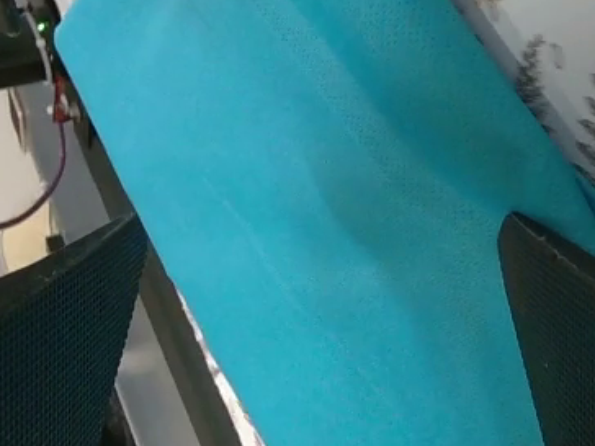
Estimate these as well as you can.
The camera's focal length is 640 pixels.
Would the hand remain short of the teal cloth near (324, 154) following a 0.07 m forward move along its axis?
no
